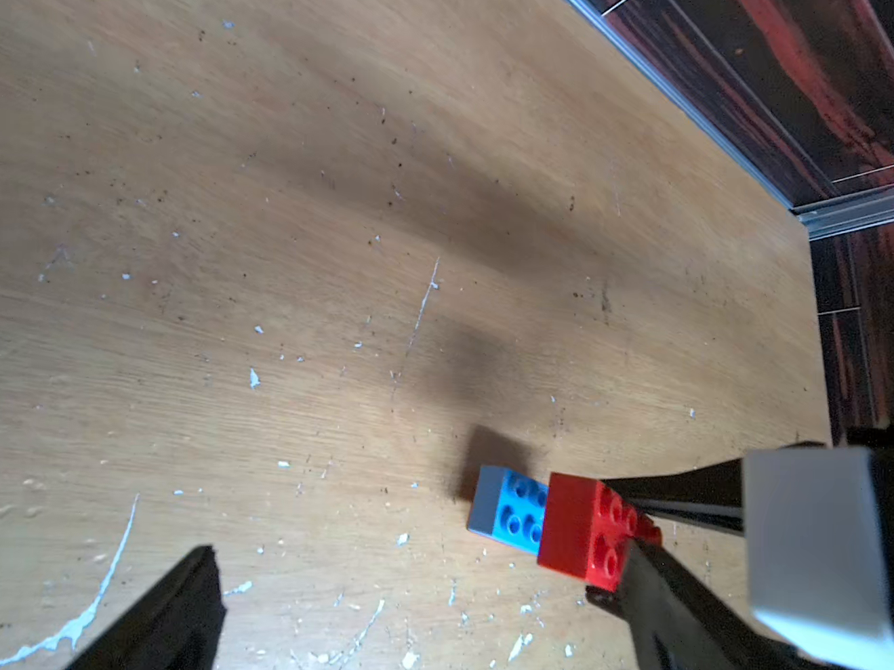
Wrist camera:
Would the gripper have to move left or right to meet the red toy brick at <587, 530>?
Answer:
My answer: right.
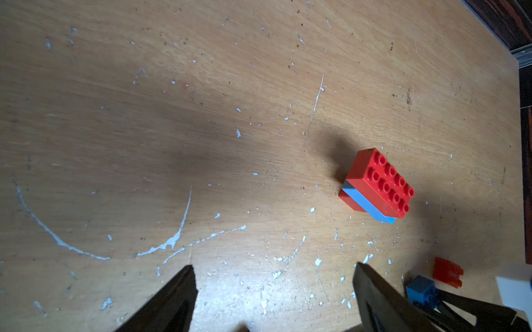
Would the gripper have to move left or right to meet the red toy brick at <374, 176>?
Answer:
My answer: right.
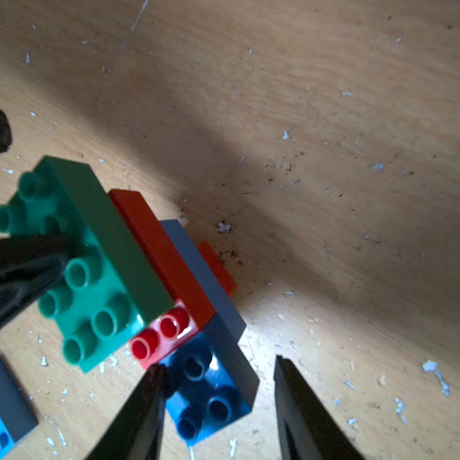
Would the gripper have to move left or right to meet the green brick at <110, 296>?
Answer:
My answer: left.
